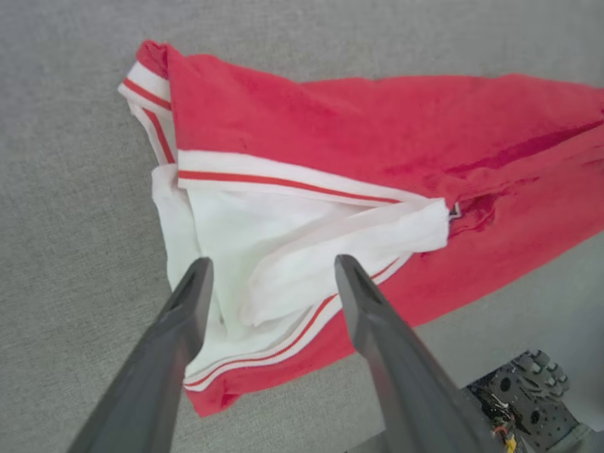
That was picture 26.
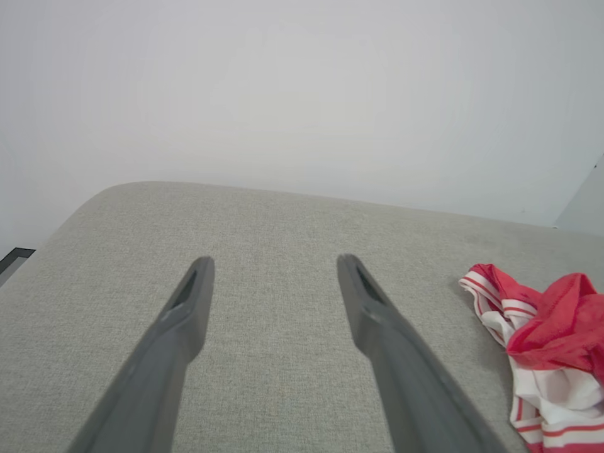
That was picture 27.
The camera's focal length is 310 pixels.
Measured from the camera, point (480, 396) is 26.4 cm away.
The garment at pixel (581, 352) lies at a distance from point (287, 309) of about 24.1 cm.
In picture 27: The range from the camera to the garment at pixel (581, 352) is 25.3 cm.
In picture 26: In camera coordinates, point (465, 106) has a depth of 24.8 cm.
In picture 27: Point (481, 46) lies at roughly 57.7 cm from the camera.
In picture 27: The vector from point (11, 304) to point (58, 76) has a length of 49.6 cm.
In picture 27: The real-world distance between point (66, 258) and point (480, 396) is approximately 42.8 cm.
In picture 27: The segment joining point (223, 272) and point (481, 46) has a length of 62.1 cm.
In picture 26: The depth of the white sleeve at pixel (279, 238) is 18.7 cm.
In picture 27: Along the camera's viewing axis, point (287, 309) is 29.7 cm out.
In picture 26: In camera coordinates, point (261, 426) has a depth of 21.4 cm.
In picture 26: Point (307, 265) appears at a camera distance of 18.2 cm.
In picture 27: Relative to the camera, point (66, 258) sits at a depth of 32.1 cm.
